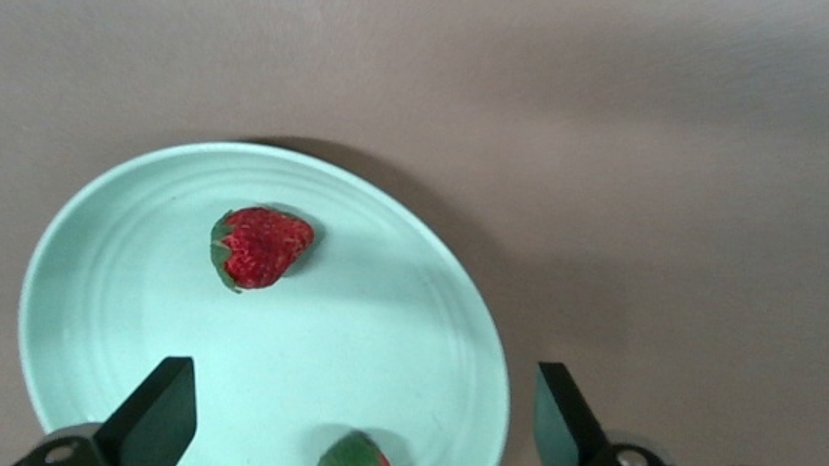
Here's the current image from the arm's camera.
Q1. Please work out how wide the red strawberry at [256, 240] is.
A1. About 3.3 cm across.

